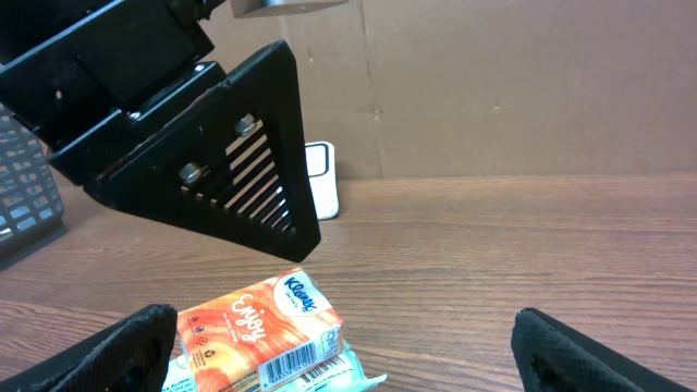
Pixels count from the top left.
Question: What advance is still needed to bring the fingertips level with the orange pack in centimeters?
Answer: 5.9 centimeters

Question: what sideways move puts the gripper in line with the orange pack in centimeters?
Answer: 4.3 centimeters left

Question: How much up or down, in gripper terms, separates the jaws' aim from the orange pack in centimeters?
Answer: 6.5 centimeters down

